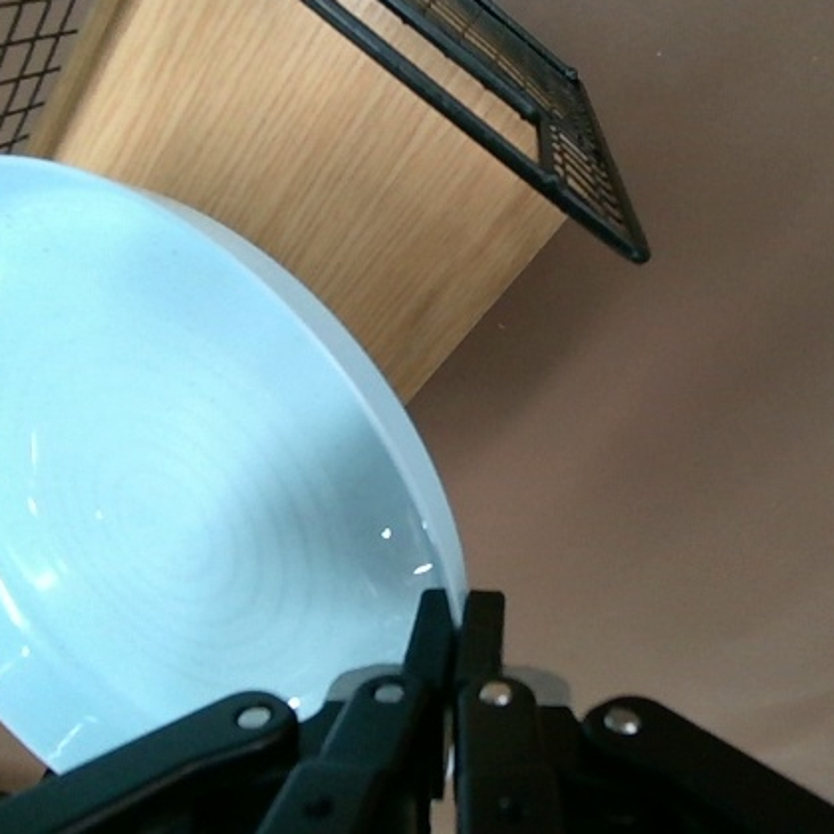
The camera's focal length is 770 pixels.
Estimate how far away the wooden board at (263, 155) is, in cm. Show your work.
Physical size ≈ 15.3 cm
Endpoints: (91, 17), (473, 323)
Apparent size = √((473 − 91)² + (323 − 17)²) = 489 px
Depth = focal length × physical size / apparent size = 770 × 15.3 / 489 = 24.1 cm
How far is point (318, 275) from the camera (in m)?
0.271
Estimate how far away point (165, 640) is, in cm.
21.4
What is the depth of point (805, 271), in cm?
43.8
